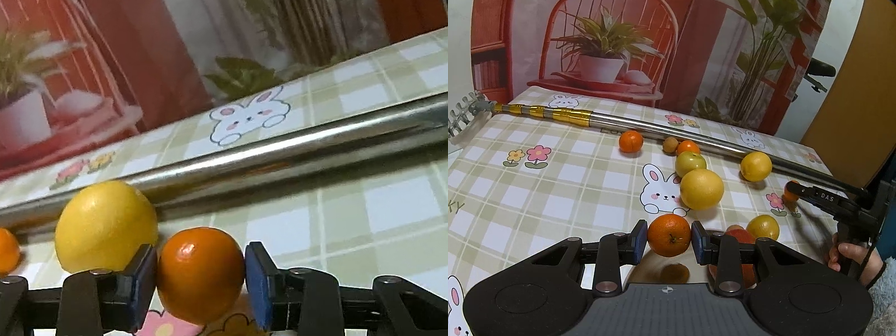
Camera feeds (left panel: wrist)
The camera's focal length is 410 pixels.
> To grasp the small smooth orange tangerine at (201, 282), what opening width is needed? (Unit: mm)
29 millimetres.
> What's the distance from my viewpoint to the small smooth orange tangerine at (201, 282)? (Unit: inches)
4.9 inches.
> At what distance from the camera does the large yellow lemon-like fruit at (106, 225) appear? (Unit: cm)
20.8 centimetres.
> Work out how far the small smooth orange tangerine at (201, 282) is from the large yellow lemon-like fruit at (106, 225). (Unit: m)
0.097 metres.
